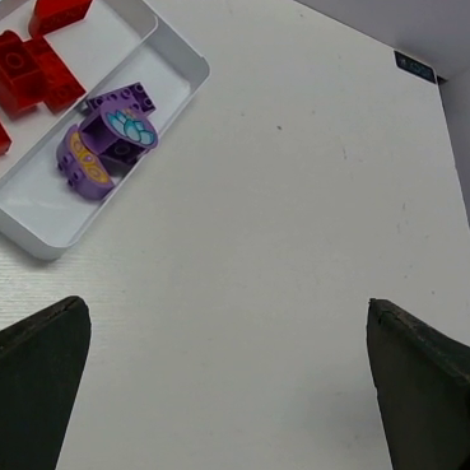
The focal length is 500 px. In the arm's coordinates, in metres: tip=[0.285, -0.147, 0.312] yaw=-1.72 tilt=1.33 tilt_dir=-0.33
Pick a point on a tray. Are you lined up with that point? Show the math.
Tray: at (191, 71)
Spot straight below the gripper: (5, 393)
Gap right in the image: about 0.122 m
Gap up in the image: about 0.344 m
Image right, in the arm's axes = (cos(yaw), sin(yaw)) = (cos(-1.72), sin(-1.72)) = (-0.149, -0.989)
Image up, in the arm's axes = (-sin(yaw), cos(yaw)) = (0.989, -0.149)
Move = gap right * image right + gap up * image up = 0.122 * (-0.149, -0.989) + 0.344 * (0.989, -0.149) = (0.322, -0.172) m
Goal = tip + move = (0.285, -0.147) + (0.322, -0.172) = (0.607, -0.319) m
Length of the move = sqrt(0.322^2 + (-0.172)^2) = 0.365 m
Lined up (within 0.02 m)? 0.365 >= 0.02, so no
